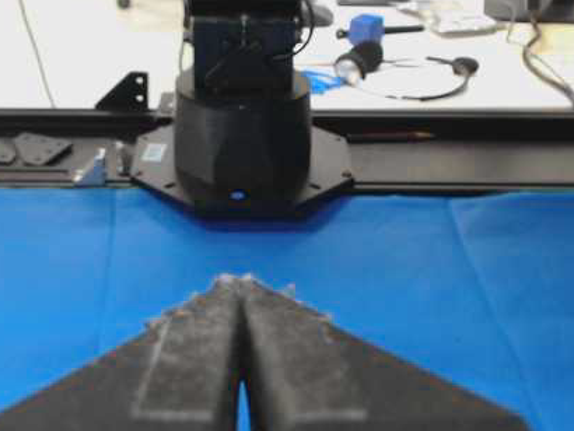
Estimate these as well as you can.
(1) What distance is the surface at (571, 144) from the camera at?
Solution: 95.5cm.
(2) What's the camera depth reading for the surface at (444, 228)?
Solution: 78.8cm.
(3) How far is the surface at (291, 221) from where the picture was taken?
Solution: 78.5cm.
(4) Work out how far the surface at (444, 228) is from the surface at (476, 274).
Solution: 7.5cm.
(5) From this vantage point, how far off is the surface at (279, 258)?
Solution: 72.6cm.
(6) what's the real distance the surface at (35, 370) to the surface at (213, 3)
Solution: 31.1cm.
